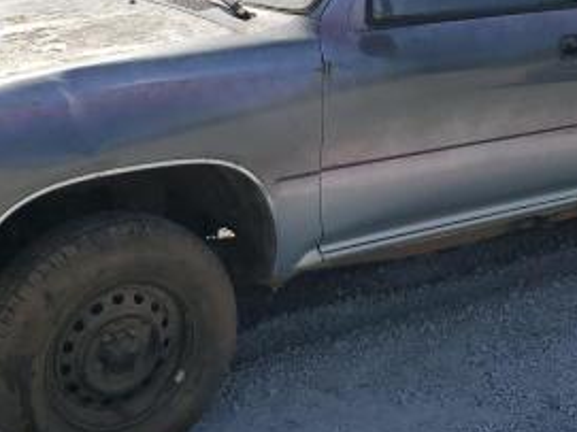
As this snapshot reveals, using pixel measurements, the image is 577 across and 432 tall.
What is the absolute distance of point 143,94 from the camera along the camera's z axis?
287 centimetres

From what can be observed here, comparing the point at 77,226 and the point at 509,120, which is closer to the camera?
the point at 77,226

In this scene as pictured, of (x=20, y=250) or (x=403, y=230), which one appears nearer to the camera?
(x=20, y=250)

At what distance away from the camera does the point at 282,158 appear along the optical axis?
316 cm

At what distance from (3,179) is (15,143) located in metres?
0.10

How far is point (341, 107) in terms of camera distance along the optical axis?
3232 millimetres

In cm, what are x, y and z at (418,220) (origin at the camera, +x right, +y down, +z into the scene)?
(45, 1, 361)

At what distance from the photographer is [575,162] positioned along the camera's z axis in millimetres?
3978

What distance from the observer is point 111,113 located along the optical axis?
9.26ft

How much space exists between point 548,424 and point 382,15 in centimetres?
146

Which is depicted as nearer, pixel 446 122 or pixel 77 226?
pixel 77 226

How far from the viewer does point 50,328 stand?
2894mm

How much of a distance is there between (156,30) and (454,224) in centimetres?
128

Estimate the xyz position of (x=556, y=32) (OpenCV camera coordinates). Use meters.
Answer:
(0.97, -0.66, 3.72)

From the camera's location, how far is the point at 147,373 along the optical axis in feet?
10.3

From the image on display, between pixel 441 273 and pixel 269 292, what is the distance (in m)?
0.81

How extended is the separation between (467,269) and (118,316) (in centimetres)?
208

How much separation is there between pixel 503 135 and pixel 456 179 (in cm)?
25

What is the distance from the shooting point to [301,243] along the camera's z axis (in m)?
3.33

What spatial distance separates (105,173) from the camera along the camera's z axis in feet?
9.36

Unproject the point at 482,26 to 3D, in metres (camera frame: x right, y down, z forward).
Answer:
(0.66, -0.65, 3.53)
